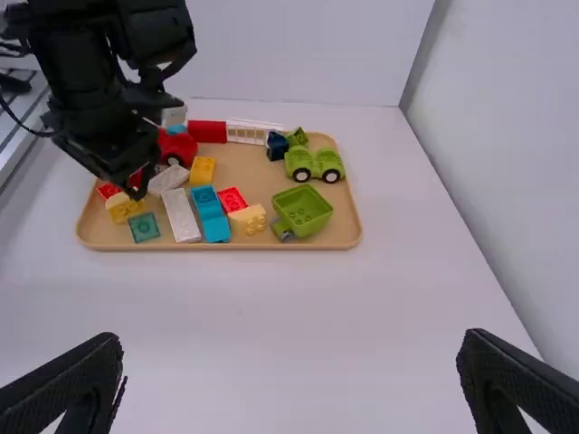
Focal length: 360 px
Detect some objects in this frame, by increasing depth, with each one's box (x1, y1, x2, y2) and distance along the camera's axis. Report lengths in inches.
- blue toy block: [191, 185, 232, 242]; 17.9 in
- green toy block: [128, 212, 160, 243]; 18.2 in
- yellow toy block: [228, 204, 267, 236]; 18.2 in
- white toy block: [162, 188, 202, 243]; 18.3 in
- green toy car: [271, 184, 333, 242]; 19.4 in
- red toy block: [217, 187, 248, 213]; 19.8 in
- yellow toy block: [189, 156, 216, 186]; 21.2 in
- green toy car: [285, 146, 346, 184]; 22.3 in
- blue toy block: [266, 131, 290, 161]; 22.8 in
- wooden tray: [77, 133, 362, 250]; 22.9 in
- red toy block: [188, 120, 228, 144]; 23.7 in
- white toy block: [226, 119, 284, 146]; 24.3 in
- green toy block: [286, 127, 308, 148]; 24.3 in

